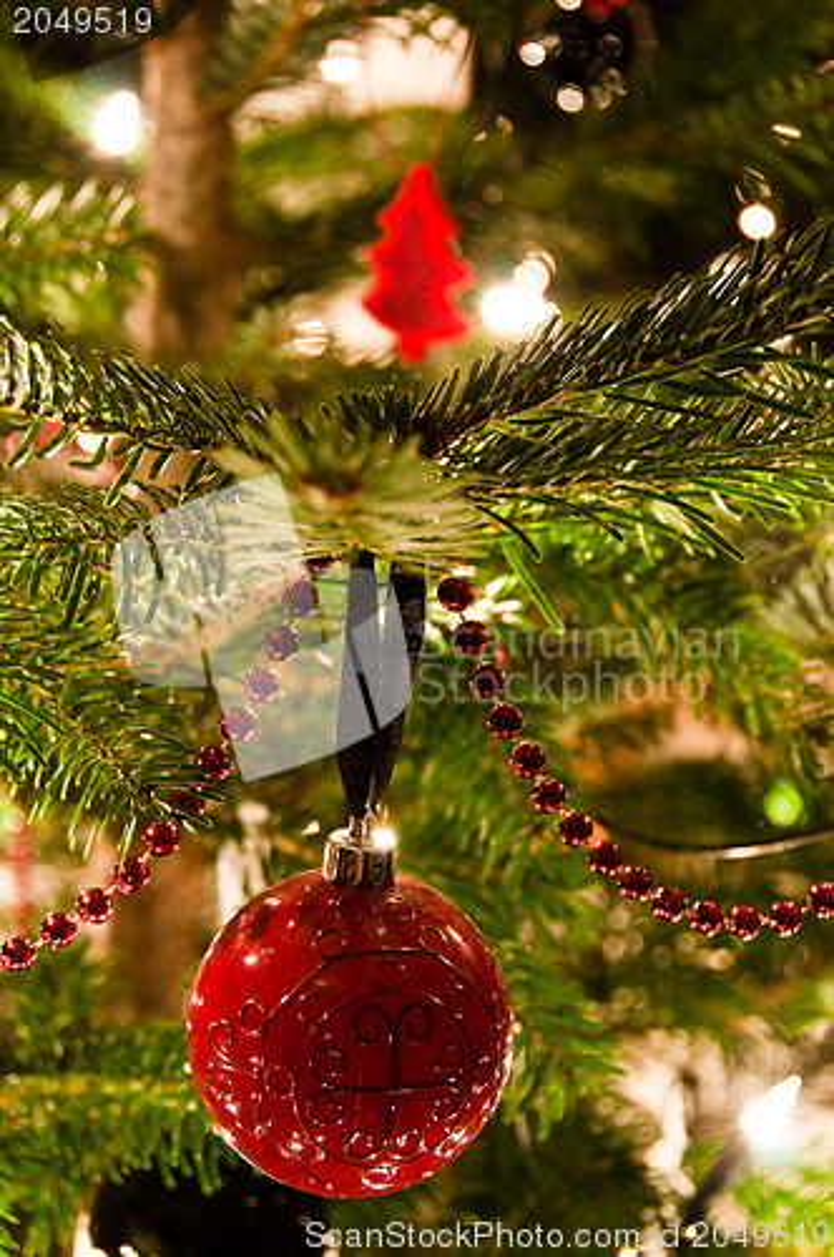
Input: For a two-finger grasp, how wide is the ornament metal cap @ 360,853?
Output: 1.3 cm
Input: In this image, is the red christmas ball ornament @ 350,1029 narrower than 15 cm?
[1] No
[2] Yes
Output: [2]
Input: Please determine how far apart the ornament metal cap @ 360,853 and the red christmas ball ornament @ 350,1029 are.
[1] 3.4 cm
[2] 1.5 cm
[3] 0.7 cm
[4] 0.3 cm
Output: [1]
